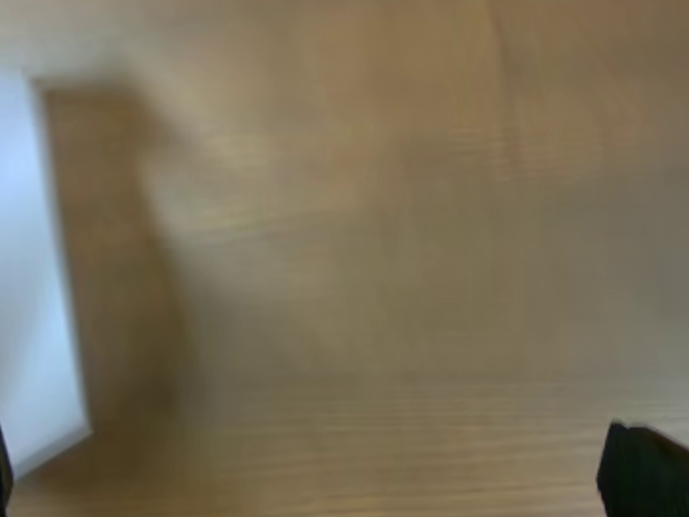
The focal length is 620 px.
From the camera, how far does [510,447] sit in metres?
0.298

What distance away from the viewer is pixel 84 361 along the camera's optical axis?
0.330 metres

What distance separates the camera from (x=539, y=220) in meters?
0.290

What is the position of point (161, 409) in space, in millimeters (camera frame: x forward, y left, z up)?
(324, 96, -78)

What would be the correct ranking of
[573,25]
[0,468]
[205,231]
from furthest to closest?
[205,231] > [573,25] > [0,468]

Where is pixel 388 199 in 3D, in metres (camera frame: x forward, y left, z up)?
(0.300, -0.021, 0.029)

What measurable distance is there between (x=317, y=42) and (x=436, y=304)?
0.141 meters

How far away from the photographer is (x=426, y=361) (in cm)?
30.2

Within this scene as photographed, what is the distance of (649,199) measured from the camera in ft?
0.925

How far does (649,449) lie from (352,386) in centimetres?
22.7

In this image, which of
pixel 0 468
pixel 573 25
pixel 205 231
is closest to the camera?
pixel 0 468

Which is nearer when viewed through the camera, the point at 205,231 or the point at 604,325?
the point at 604,325

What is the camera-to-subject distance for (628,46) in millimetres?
280

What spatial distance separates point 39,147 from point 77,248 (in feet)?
0.186

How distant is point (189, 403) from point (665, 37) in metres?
0.288

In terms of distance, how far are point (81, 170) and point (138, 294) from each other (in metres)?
0.074

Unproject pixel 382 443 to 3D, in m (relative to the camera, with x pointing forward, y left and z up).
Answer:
(0.307, -0.018, -0.090)

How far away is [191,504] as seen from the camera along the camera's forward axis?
1.064 ft

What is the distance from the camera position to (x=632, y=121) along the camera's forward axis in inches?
11.07

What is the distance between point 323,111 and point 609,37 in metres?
0.136

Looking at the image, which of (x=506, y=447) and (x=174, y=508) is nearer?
(x=506, y=447)

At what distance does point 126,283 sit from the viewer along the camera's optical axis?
32.4 centimetres

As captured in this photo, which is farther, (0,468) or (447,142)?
(447,142)
